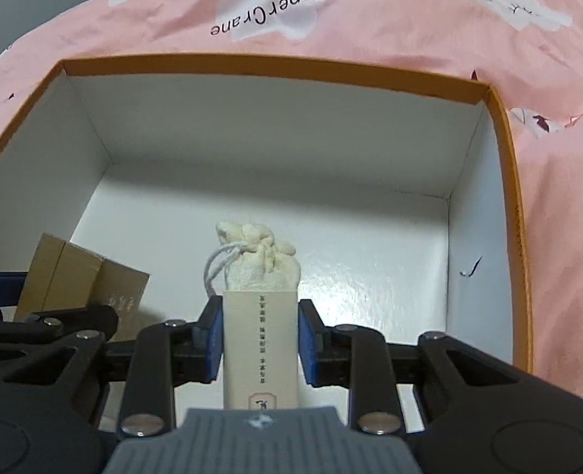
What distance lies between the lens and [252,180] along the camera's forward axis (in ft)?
1.024

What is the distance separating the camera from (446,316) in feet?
0.824

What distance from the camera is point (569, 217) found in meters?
0.190

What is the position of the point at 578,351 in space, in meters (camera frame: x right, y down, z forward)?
(0.137, 0.056, 0.151)

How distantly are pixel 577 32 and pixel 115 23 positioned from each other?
67.6 cm

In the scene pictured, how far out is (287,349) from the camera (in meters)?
0.130

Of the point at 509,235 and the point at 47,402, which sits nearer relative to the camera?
the point at 47,402

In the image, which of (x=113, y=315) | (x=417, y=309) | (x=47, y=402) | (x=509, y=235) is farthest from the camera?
(x=417, y=309)

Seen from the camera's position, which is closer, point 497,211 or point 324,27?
point 497,211

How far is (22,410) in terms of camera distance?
0.170 ft

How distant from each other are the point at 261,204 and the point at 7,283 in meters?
0.187

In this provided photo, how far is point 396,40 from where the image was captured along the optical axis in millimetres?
373

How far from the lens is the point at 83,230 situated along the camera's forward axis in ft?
1.007

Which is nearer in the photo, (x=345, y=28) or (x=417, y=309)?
(x=417, y=309)

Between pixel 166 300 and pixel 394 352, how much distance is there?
0.212 m

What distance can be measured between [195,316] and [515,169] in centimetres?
21.4

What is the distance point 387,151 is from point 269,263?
0.147m

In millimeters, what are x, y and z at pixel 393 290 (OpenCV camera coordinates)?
(68, 36, 264)

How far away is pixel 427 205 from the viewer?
11.37 inches

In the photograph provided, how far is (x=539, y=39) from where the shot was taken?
0.395 m

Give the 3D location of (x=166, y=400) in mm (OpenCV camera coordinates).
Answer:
(-21, 29, 65)

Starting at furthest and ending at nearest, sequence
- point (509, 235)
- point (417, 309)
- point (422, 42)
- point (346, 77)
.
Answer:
point (422, 42), point (417, 309), point (346, 77), point (509, 235)

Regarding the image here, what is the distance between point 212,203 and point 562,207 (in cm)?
24.5
